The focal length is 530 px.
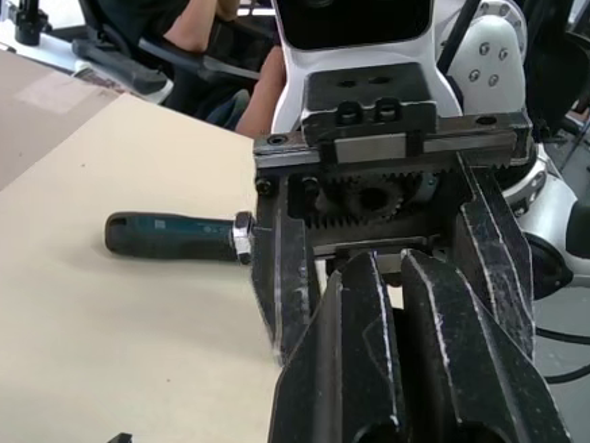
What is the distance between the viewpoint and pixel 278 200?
0.467 ft

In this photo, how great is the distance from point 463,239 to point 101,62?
3.822ft

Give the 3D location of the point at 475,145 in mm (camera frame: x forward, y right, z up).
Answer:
(136, 47, 20)

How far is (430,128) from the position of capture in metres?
0.135

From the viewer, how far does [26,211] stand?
1.503ft

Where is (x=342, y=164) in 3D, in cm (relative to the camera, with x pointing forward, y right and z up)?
(14.2, 1.3, 1.5)

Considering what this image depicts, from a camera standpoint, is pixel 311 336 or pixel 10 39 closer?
pixel 311 336

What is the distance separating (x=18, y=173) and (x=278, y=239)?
44.4 centimetres

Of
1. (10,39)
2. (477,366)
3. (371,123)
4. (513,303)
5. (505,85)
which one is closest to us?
(477,366)

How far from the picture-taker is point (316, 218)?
0.514 feet

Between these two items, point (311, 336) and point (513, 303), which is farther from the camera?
point (513, 303)

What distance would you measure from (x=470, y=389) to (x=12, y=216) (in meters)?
0.461

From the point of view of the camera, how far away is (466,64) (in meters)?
0.210

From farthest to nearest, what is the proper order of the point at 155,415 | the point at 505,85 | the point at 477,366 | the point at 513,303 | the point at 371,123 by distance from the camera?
the point at 155,415, the point at 505,85, the point at 371,123, the point at 513,303, the point at 477,366

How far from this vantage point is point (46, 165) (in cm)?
52.4

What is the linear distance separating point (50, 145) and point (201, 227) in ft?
0.673

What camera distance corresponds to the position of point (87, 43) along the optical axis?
115.3cm

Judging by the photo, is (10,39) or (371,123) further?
(10,39)

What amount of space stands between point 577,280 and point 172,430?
10.30 inches

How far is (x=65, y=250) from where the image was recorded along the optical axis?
1.413 feet

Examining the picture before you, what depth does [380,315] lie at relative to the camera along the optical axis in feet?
0.227

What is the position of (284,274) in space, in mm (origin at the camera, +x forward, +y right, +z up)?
(120, -2, -12)

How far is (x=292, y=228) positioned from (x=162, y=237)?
0.332m
